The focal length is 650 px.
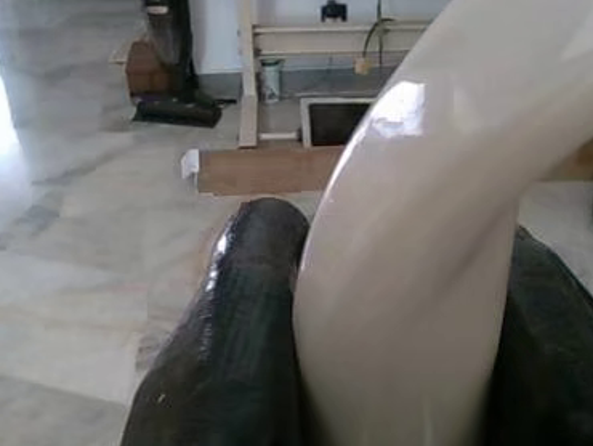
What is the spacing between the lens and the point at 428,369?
0.060m

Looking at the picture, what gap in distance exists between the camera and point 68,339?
43.86 inches

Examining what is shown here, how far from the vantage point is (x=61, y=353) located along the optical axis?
108.5 cm

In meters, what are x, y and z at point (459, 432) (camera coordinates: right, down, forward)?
(0.016, 0.021, 0.064)

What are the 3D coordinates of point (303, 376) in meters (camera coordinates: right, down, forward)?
(0.001, 0.015, 0.063)

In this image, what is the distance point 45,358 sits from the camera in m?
1.075

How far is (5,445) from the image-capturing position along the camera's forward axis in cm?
93.3

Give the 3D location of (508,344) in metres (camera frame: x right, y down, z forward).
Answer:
(0.021, 0.012, 0.064)

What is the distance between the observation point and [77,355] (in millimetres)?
1081

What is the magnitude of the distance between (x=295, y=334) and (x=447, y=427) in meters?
0.018

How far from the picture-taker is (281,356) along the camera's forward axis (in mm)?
61

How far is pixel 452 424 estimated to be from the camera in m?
0.063

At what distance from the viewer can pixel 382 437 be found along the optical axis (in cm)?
6.3
